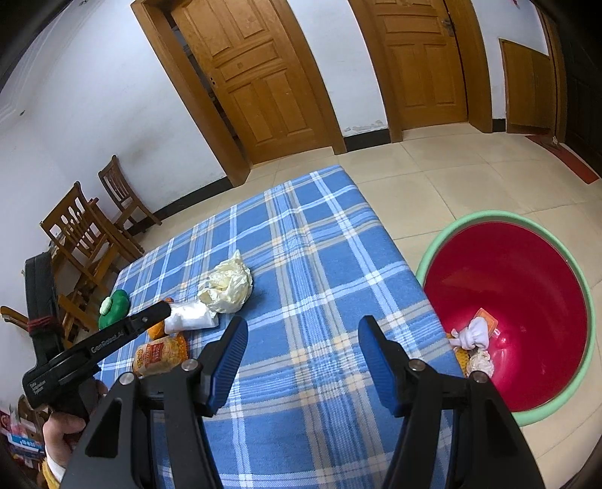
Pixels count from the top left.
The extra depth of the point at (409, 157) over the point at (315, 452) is 47 inches.
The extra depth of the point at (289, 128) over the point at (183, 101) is 18 inches.
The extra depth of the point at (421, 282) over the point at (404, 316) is 2 inches.
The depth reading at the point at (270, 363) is 7 inches.
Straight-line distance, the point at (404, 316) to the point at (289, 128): 76 inches.
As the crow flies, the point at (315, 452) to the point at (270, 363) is 3 inches.
